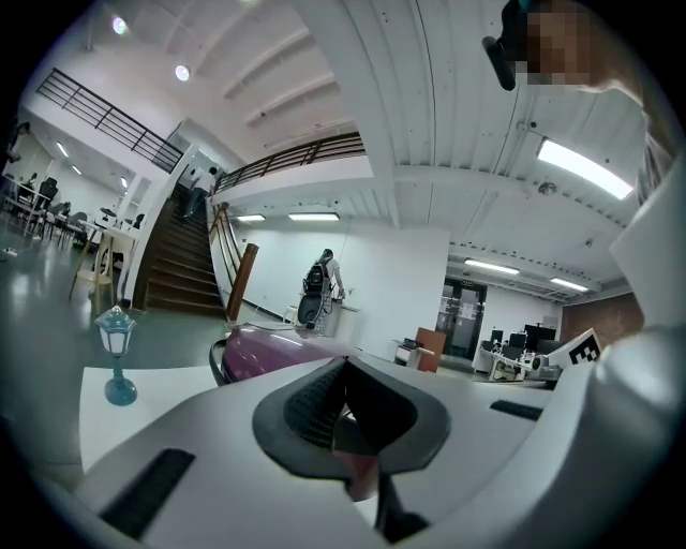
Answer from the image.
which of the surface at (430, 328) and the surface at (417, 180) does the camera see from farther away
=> surface at (430, 328)
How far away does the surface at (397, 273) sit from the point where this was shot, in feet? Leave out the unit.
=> 9.1
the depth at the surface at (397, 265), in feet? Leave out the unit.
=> 9.2
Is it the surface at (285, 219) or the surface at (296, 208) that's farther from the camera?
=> surface at (285, 219)
